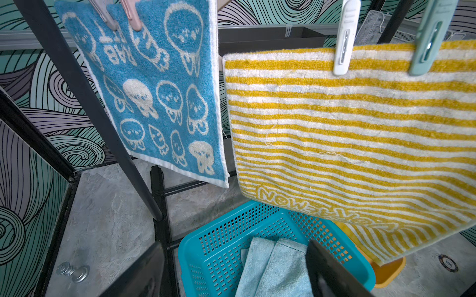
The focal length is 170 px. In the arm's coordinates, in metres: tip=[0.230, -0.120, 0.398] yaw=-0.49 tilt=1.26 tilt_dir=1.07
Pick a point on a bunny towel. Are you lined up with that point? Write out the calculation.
Bunny towel: at (159, 103)
Going straight down, the gripper lands: below the image
Gap right in the image ≈ -0.116 m
Gap up in the image ≈ 0.203 m
Image right, in the arm's axes = (cos(yaw), sin(yaw)) = (cos(-0.49), sin(-0.49)) = (0.882, -0.471)
Image up, in the arm's axes = (-sin(yaw), cos(yaw)) = (0.471, 0.882)
Move = gap right · image right + gap up · image up = -0.116 · (0.882, -0.471) + 0.203 · (0.471, 0.882) = (-0.007, 0.234) m
New position = tip + move = (0.230, -0.120) + (-0.007, 0.234) = (0.223, 0.114) m
Length of the move = √((-0.007)² + 0.234²) = 0.234 m
Lined up (within 0.02 m)? 0.234 ≥ 0.02, so no
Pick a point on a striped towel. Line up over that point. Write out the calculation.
Striped towel: at (347, 143)
Going straight down, the gripper lands: below the image
Gap right in the image ≈ 0.138 m
Gap up in the image ≈ 0.117 m
Image right, in the arm's axes = (cos(yaw), sin(yaw)) = (cos(-0.49), sin(-0.49)) = (0.882, -0.471)
Image up, in the arm's axes = (-sin(yaw), cos(yaw)) = (0.471, 0.882)
Move = gap right · image right + gap up · image up = 0.138 · (0.882, -0.471) + 0.117 · (0.471, 0.882) = (0.177, 0.038) m
New position = tip + move = (0.230, -0.120) + (0.177, 0.038) = (0.407, -0.082) m
Length of the move = √(0.177² + 0.038²) = 0.181 m
Lined up before moving (within 0.02 m)? 0.181 ≥ 0.02, so no
